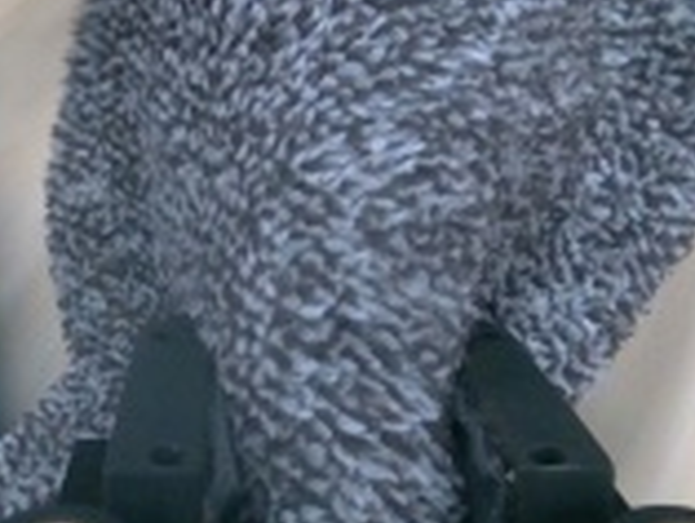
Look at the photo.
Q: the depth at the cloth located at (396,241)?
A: The depth is 88 millimetres.
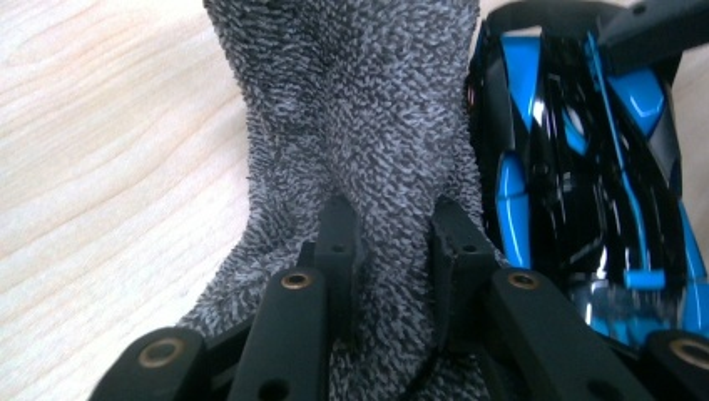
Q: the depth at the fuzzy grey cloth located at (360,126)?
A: The depth is 81 millimetres.
